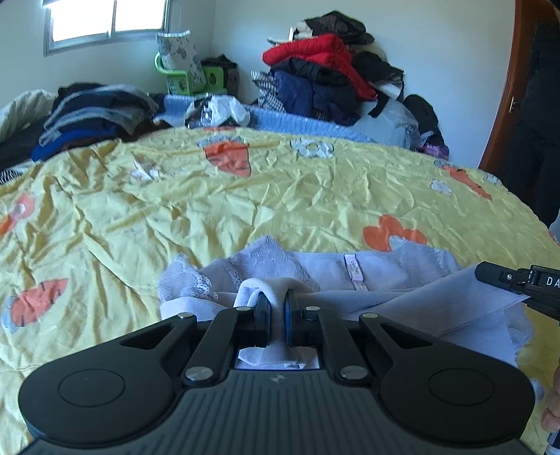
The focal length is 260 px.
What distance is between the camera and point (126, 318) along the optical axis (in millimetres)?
187

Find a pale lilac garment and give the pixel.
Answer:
[372, 276]

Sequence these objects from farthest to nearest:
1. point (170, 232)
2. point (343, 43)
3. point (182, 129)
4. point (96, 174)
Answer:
point (343, 43) → point (182, 129) → point (96, 174) → point (170, 232)

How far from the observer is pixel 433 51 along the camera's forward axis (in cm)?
133.7

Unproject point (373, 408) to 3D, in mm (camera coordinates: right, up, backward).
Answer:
(21, -40, -45)

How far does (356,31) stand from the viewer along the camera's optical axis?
3.930 feet

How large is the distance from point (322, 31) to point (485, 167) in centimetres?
152.0

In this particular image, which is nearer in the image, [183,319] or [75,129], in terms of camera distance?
[183,319]

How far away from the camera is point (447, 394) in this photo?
4.4 cm

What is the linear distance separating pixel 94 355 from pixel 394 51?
2.137 metres

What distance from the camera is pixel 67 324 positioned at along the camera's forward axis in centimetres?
16.3

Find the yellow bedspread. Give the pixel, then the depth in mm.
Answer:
[245,195], 354 mm

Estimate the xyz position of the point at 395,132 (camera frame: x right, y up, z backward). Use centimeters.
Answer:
(68.1, 55.7, -137.6)

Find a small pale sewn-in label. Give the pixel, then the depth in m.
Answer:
(354,271), 0.259 m

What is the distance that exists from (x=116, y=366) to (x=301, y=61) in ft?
4.976

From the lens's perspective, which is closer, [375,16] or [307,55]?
[307,55]

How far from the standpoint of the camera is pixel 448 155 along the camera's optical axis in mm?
1669

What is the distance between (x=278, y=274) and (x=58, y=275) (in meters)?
0.233

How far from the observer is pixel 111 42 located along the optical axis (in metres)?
1.263

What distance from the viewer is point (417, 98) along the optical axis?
155.5cm
